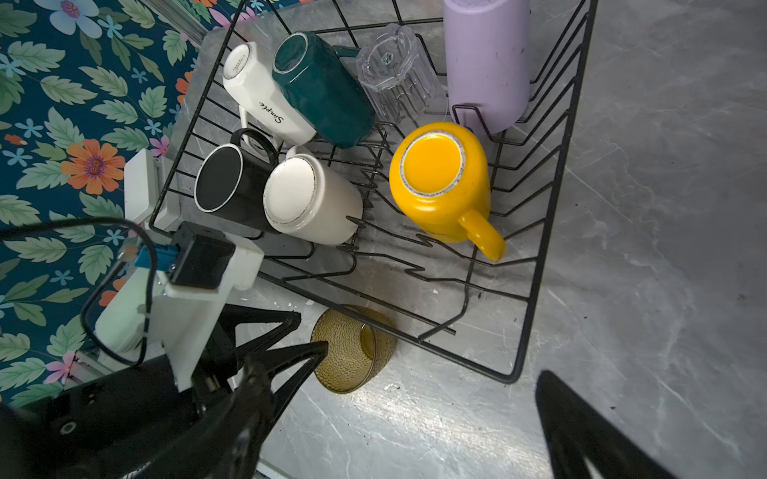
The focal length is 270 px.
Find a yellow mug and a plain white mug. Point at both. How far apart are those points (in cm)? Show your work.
Yellow mug: at (440, 183), depth ≈ 19.9 cm
Plain white mug: at (312, 199), depth ≈ 26.6 cm
Gap across the image ≈ 11.7 cm
Depth gap = 26.6 - 19.9 = 6.7 cm
Distance = sqrt(gap across the image^2 + depth gap^2) = sqrt(11.7^2 + 6.7^2) = 13.5 cm
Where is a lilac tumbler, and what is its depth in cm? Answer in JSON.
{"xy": [487, 62], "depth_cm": 22.0}
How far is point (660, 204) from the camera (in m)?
0.25
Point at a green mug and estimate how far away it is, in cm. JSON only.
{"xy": [324, 91], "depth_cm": 28.8}
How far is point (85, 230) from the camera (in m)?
0.55
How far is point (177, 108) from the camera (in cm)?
67.9
